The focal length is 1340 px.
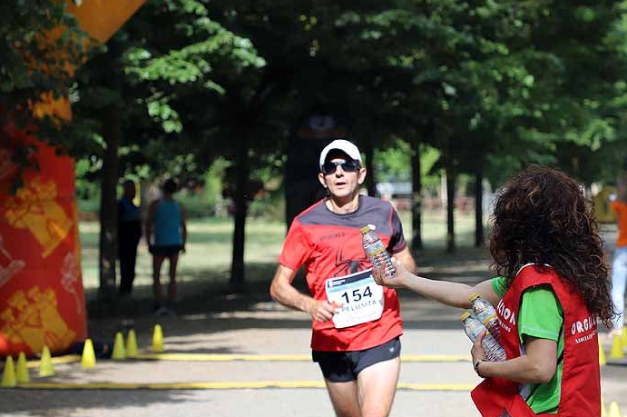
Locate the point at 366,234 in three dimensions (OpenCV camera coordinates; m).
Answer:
(0.19, 0.09, 4.76)

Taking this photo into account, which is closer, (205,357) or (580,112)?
(205,357)

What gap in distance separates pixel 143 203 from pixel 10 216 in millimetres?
45594

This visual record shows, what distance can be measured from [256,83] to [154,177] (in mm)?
5651

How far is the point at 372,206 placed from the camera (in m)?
6.71

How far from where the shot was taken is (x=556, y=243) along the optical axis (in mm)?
4160

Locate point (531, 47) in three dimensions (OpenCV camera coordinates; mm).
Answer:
(4162, -3068, 25689)

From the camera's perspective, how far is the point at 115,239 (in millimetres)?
19960

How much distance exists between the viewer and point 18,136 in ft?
44.4

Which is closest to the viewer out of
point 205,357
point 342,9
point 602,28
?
point 205,357

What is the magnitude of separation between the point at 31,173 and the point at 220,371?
290 centimetres

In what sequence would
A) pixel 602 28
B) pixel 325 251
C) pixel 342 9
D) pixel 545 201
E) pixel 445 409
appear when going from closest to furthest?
1. pixel 545 201
2. pixel 325 251
3. pixel 445 409
4. pixel 342 9
5. pixel 602 28

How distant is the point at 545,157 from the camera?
41.6 metres

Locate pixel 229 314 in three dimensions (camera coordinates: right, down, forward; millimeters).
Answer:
(-1212, 1525, 19219)

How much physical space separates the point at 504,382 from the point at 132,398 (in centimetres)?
735

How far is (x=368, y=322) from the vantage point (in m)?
6.45

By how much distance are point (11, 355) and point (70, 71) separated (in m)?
3.02

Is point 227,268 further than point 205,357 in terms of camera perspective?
Yes

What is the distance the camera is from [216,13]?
1897 centimetres

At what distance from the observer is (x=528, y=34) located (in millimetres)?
27058

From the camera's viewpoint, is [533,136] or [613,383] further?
[533,136]

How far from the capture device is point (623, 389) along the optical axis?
11401 mm

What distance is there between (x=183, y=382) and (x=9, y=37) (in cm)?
347
